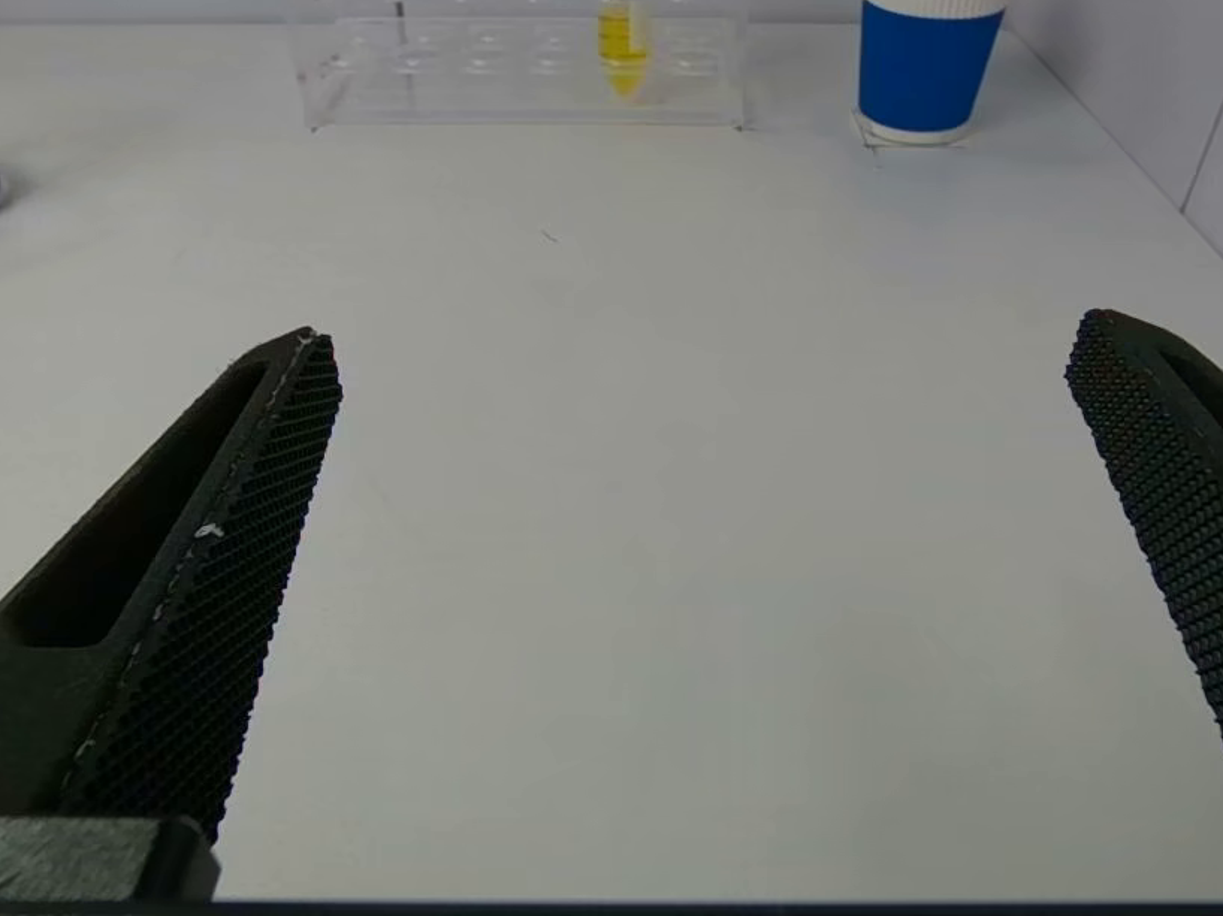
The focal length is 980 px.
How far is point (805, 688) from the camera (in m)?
0.252
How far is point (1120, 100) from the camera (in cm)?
50.8
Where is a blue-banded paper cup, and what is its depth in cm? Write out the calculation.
Location: (930, 6)
Edges: (861, 32), (994, 39)
Size in the image = sqrt((994 - 861)^2 + (39 - 32)^2) = 133 px
Actual size: about 6.3 cm
Distance from the camera = focal length * actual size / size in the image = 980 * 6.3 / 133 = 46.4 cm
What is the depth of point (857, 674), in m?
0.255
